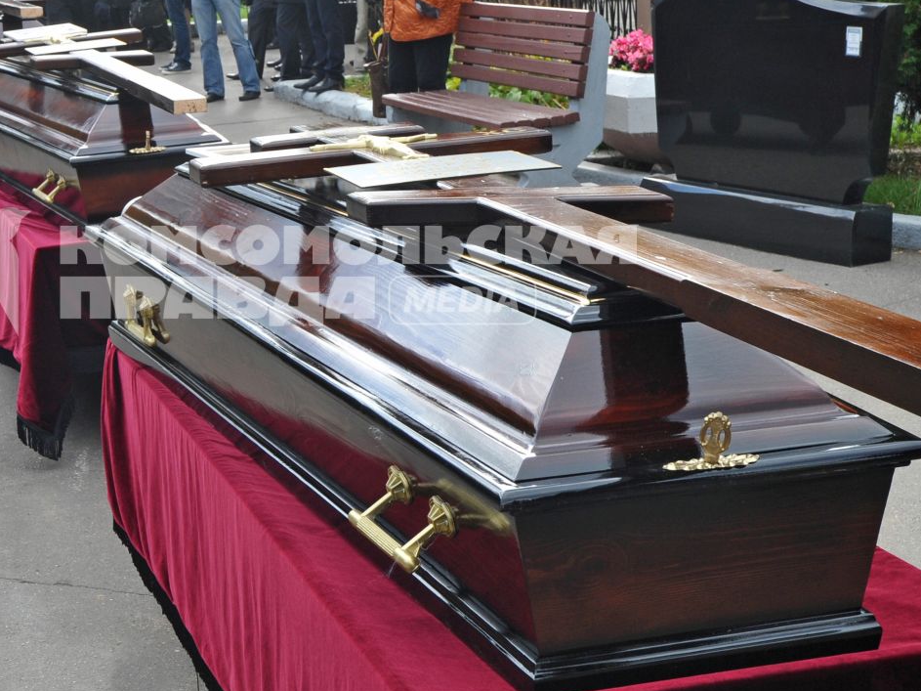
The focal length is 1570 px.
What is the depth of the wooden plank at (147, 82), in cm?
472.7
